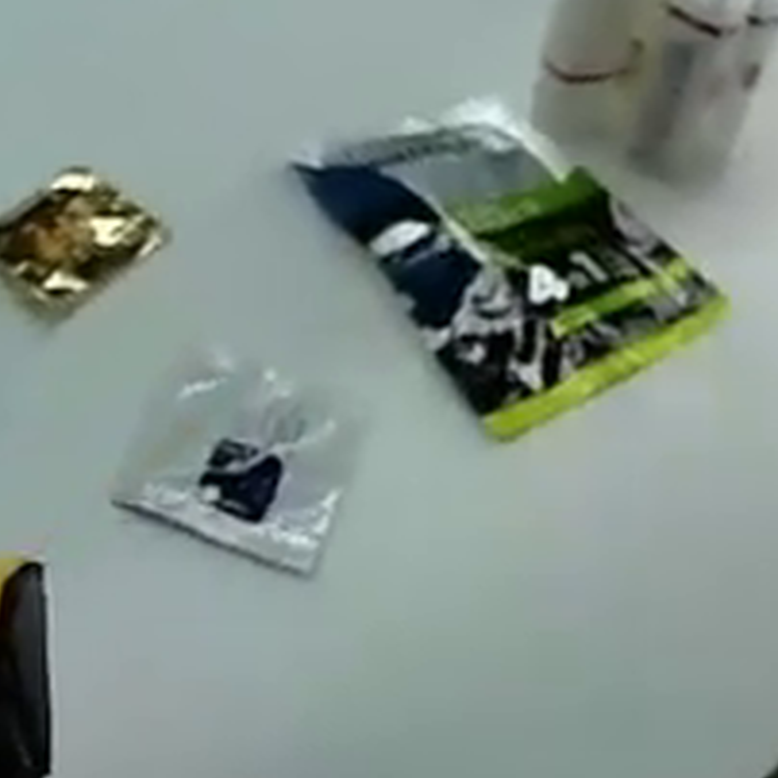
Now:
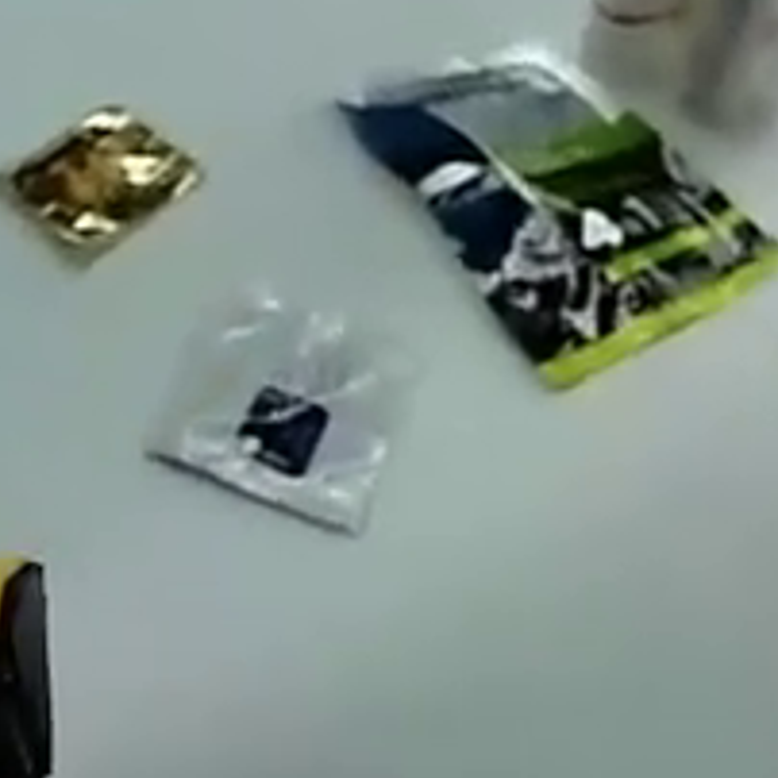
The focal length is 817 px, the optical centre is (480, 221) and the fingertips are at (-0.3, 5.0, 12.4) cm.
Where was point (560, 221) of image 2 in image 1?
[508, 277]
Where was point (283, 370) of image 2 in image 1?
[240, 424]
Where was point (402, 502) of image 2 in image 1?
[354, 547]
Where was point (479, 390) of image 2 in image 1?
[428, 441]
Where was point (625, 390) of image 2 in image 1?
[569, 439]
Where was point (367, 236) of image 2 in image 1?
[322, 294]
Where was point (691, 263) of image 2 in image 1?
[635, 315]
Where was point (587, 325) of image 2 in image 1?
[532, 377]
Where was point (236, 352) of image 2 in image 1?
[196, 407]
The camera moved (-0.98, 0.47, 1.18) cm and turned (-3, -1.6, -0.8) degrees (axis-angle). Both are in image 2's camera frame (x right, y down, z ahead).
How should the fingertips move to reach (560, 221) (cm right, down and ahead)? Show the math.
Same point in image 1: (508, 277)
Lens distortion: small
Corrected for the turn = (508, 277) rotated by (3, 1.6, 0.8) degrees = (530, 235)
Disparity in x = 530 - 560 = -30 px
Pixels from centre = 530 - 480 = 50 px
Depth = (focal length * move right - pixels from centre * move ahead) / disparity = (817 * (-0.98) - 50 * 1.18) / (-30) = (-800.66 - 59) / (-30) = -859.66 / (-30) = 28.7 cm
Right of the camera = (x - centre x) * depth / focal length = (560 - 480) * 28.7 / 817 = 2.8 cm
Down from the camera = (y - centre y) * depth / focal length = (221 - 221) * 28.7 / 817 = 0.0 cm
From the fingertips = (right, down, depth) - fingertips = (2.8, 0.0, 28.7) - (-0.3, 5.0, 12.4) = (3.1, -5.0, 16.3) cm
Between the fingers? no
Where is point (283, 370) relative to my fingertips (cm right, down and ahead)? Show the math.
Same point in image 1: (240, 424)
Lens distortion: too large to triangulate
Depth ≈ 22.8 cm
Right of the camera ≈ -5.7 cm
Down from the camera ≈ 4.3 cm
From the fingertips = (right, down, depth) - fingertips = (-5.7, 4.3, 22.8) - (-0.3, 5.0, 12.4) = (-5.4, -0.7, 10.4) cm
Between the fingers? no
